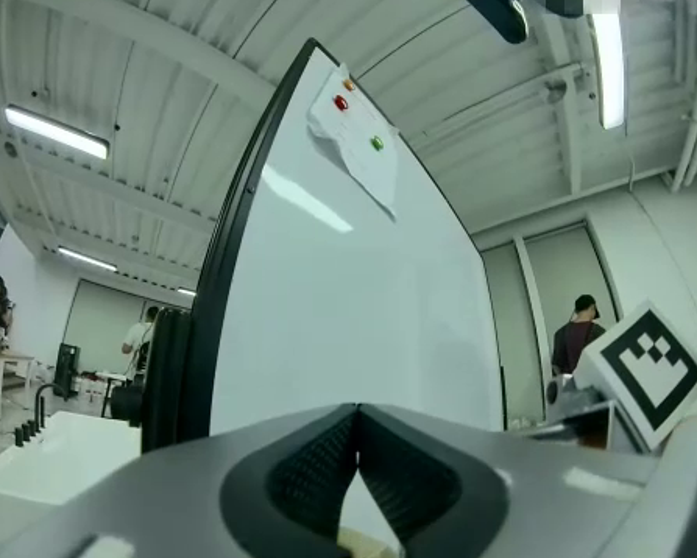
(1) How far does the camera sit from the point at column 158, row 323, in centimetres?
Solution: It's roughly 11 centimetres from the lens.
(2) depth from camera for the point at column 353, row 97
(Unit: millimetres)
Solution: Close to 394 millimetres.
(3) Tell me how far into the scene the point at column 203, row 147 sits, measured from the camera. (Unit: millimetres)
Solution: Estimated at 1739 millimetres.
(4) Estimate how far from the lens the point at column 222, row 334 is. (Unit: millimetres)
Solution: Approximately 137 millimetres.
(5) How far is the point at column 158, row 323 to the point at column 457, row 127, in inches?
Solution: Close to 80 inches.
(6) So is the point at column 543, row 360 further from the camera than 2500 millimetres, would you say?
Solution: no
